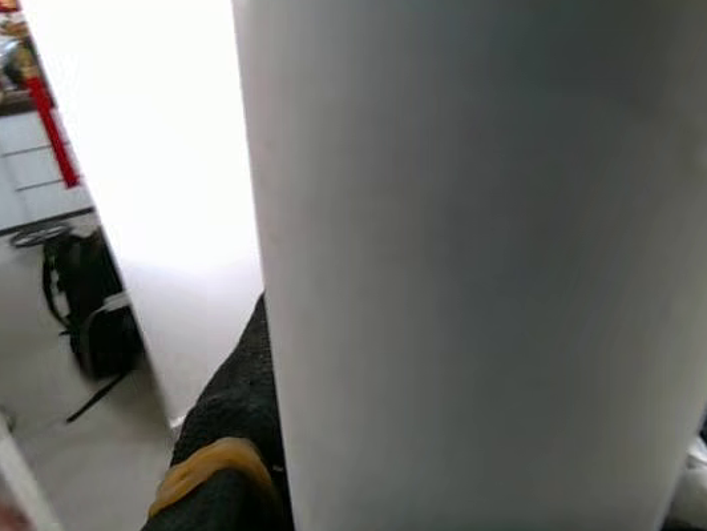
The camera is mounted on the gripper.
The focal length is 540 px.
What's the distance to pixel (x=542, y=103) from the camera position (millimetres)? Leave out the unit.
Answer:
38
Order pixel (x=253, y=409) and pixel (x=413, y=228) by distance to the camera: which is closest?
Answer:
pixel (x=413, y=228)
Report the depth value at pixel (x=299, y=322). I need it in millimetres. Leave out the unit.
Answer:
55
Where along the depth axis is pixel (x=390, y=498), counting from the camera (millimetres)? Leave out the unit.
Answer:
60
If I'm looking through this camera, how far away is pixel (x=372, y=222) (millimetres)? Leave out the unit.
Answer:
45
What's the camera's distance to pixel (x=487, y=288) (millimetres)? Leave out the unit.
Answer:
45
